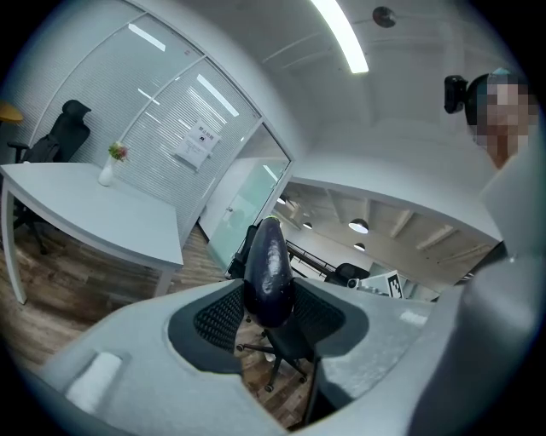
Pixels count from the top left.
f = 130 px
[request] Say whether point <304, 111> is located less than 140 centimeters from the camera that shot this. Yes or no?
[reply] No
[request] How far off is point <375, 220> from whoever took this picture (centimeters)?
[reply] Roughly 485.3 centimeters
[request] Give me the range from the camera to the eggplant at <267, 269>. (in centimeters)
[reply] Roughly 9.9 centimeters
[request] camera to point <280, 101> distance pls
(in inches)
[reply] Roughly 65.6 inches
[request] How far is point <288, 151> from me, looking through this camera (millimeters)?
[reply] Roughly 2136 millimeters
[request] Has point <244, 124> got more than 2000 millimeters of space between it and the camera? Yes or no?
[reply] No
